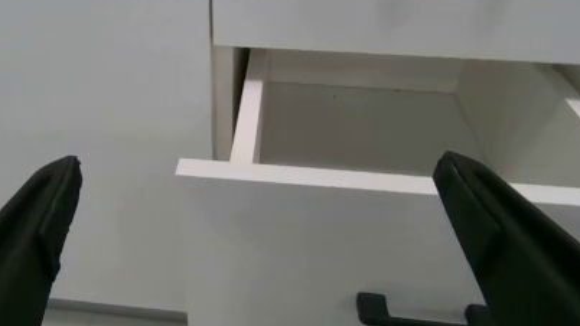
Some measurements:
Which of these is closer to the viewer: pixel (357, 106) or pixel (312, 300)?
Pixel (312, 300).

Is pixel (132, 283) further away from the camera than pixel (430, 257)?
Yes.

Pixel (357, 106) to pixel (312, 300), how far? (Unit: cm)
38.4 cm.

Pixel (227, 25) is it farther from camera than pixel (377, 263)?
Yes.

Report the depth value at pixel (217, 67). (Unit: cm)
44.0 cm.

